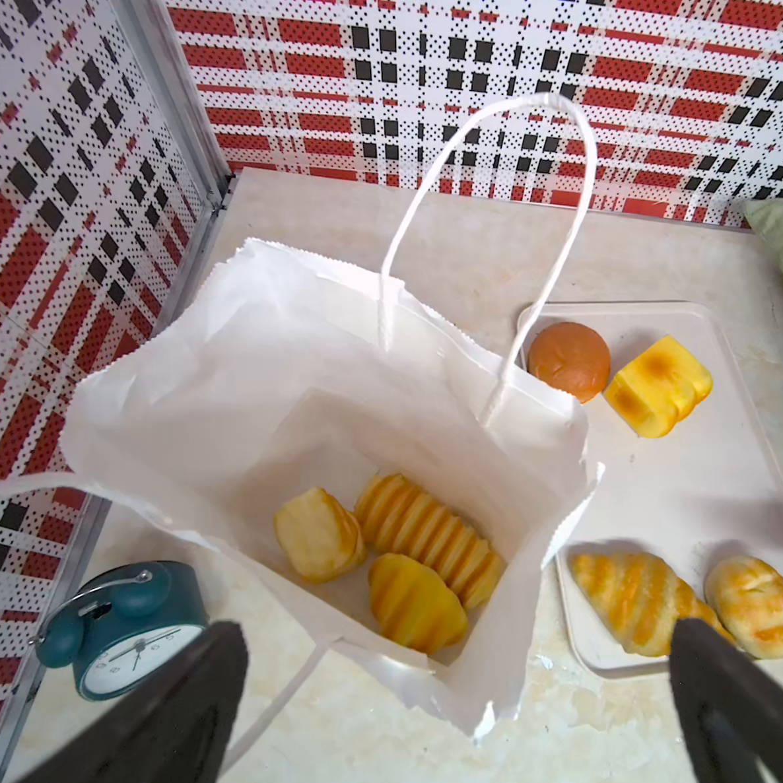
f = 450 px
How far in front of the tool tip does the teal alarm clock sit along the approach axis, ignoring sideways offset?
A. 5.2 cm
B. 14.9 cm
C. 8.8 cm
B. 14.9 cm
how far ahead along the gripper direction is the brown bun seen at (568, 358)
A. 38.5 cm
B. 23.1 cm
A. 38.5 cm
Is the small roll seen at (753, 601) leftwards compared to the claw?
A. Yes
B. No
B. No
Compute the distance from the fingertips to the white paper bag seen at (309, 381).
A. 17.0 cm
B. 10.2 cm
C. 28.2 cm
C. 28.2 cm
From the jaws, how far left or right is the teal alarm clock?
A. 22.6 cm left
B. 22.6 cm right
A. 22.6 cm left
What is the depth gap between the gripper fingertips and the small roll seen at (753, 601), along the approach direction only?
A. 69.0 cm
B. 37.9 cm
C. 11.4 cm
D. 20.8 cm
D. 20.8 cm
Relative to my gripper, is the brown bun seen at (568, 358) on the left or the right?
A. right
B. left
A. right
